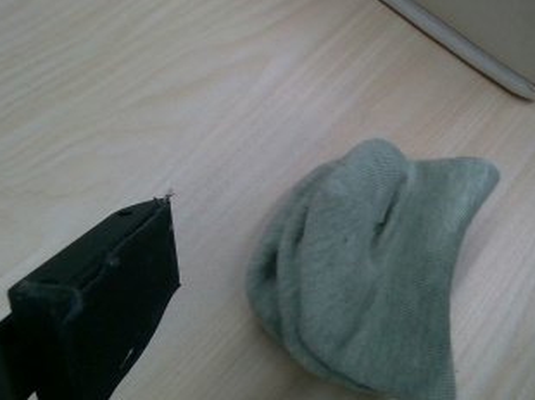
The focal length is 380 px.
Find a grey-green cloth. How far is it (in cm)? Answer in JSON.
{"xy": [347, 281], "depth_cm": 11.0}
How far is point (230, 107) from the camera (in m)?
0.177
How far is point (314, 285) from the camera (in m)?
0.107
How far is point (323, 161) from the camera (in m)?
0.171
